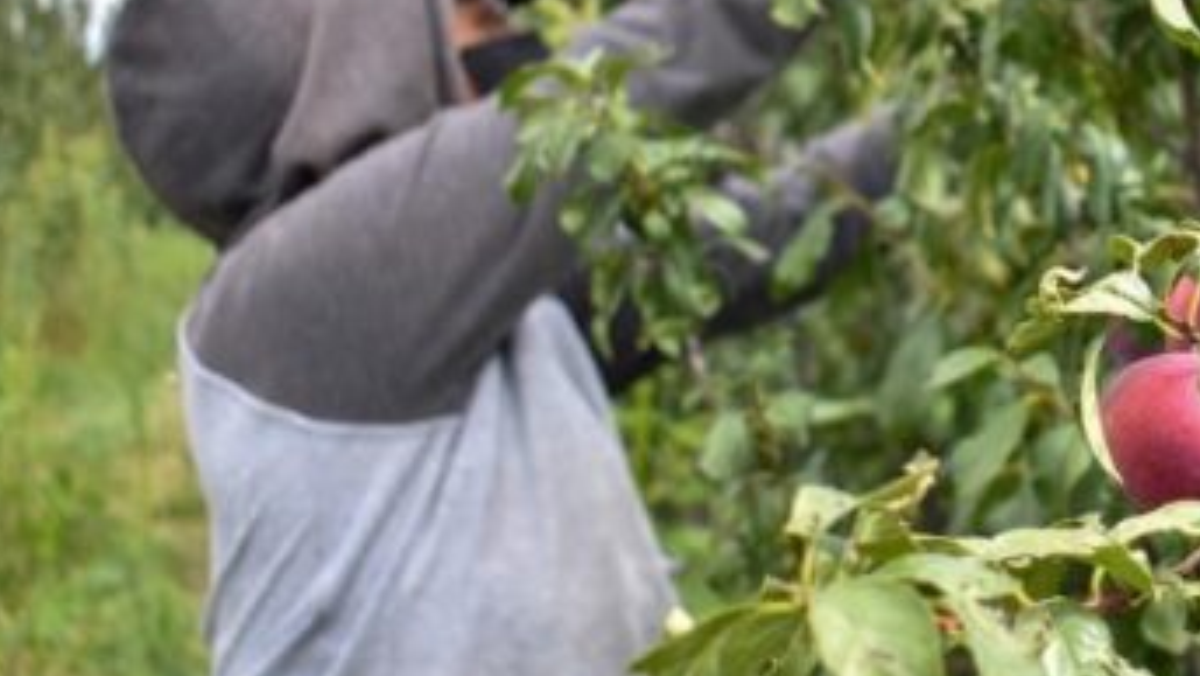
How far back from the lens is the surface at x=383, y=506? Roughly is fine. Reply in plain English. The distance between the lens and the surface at x=383, y=506 is 2.2 m.
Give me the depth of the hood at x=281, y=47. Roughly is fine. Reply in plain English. The hood at x=281, y=47 sits 2.3 m from the camera.
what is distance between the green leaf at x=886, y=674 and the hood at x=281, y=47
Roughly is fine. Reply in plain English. A string stretched from the green leaf at x=886, y=674 to the hood at x=281, y=47 would measure 1.4 m.
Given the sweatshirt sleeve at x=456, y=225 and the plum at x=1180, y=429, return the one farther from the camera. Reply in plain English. From the camera's viewpoint, the farther of the sweatshirt sleeve at x=456, y=225 and the plum at x=1180, y=429 is the sweatshirt sleeve.
